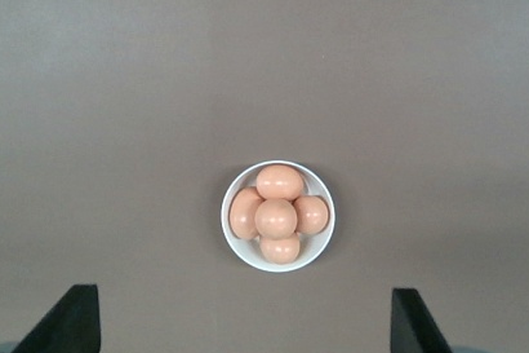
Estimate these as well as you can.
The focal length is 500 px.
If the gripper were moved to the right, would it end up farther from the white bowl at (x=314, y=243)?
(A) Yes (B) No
(B)
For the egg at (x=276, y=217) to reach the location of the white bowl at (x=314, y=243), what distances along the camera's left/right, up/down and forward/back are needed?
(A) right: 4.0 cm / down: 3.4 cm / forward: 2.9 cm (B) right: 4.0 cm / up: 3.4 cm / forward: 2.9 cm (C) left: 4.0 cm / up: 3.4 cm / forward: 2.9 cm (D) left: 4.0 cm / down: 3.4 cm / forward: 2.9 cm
(A)
